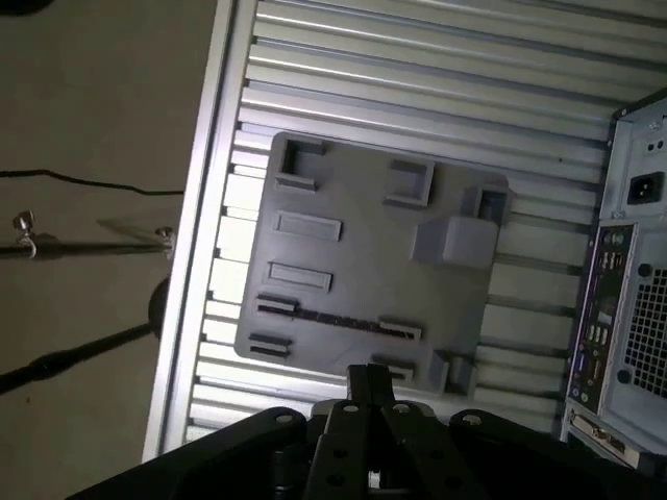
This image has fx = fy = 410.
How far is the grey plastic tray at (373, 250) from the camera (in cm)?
37.2
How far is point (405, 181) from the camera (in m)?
0.369
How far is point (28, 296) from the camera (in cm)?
118.1
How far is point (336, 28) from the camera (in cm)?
37.4
